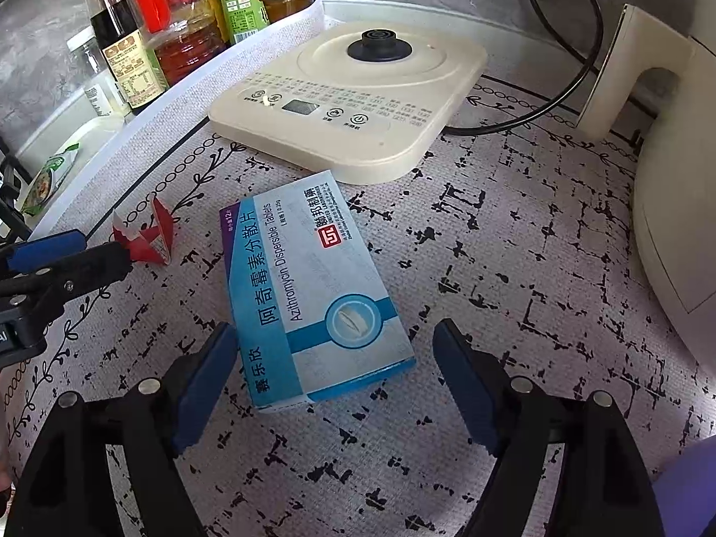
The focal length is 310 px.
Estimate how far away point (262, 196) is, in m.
0.159
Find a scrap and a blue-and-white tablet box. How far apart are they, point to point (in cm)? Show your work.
Scrap: pixel (146, 237), depth ~ 18.3 cm
Blue-and-white tablet box: pixel (314, 288), depth ~ 12.6 cm
Offset in the image plane ~ 11.9 cm
Depth offset = 18.3 - 12.6 = 5.7 cm
Straight-line distance = sqrt(offset in the image plane**2 + depth offset**2) = sqrt(11.9**2 + 5.7**2) = 13.2 cm
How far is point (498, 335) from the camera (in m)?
0.124
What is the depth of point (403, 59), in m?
0.222
